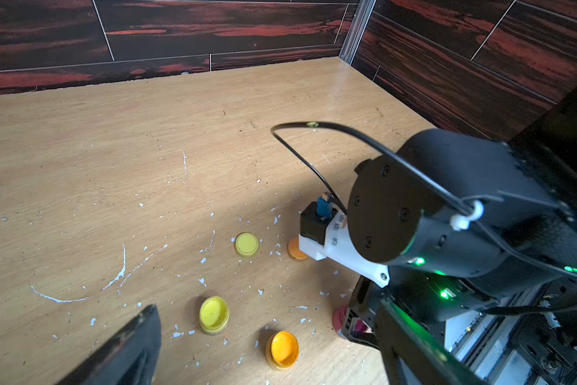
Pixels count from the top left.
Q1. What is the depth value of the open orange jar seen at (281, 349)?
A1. 23.7 cm

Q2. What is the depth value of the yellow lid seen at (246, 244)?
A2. 31.5 cm

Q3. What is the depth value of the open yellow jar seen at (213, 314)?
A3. 24.9 cm

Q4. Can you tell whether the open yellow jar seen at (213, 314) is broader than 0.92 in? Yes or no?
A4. yes

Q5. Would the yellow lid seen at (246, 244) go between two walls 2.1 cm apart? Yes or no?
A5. no

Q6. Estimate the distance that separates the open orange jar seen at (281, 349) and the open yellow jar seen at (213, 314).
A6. 8.1 cm

